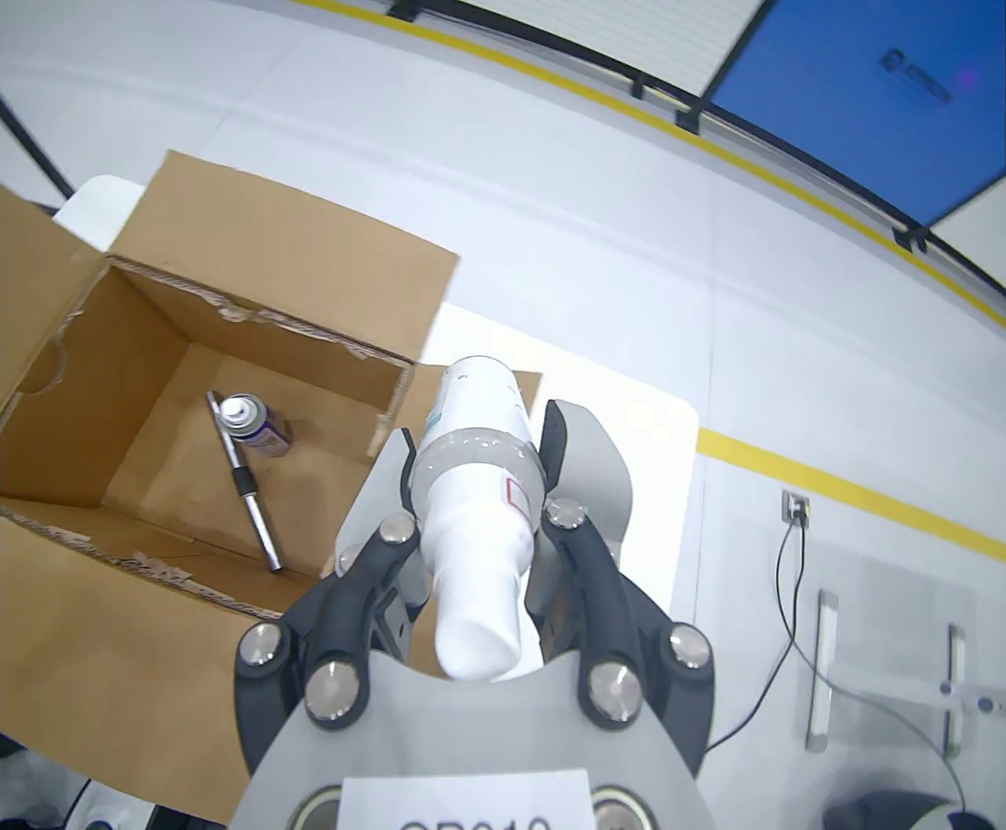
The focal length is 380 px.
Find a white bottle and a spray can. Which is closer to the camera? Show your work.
White bottle: pixel (476, 471), depth ≈ 9.5 cm
Spray can: pixel (249, 422), depth ≈ 36.0 cm
Depths: 9.5 < 36.0
Answer: white bottle
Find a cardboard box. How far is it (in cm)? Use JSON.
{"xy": [232, 280], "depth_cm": 33.1}
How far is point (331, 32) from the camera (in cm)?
157.3
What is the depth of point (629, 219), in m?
1.59
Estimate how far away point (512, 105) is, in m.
1.66
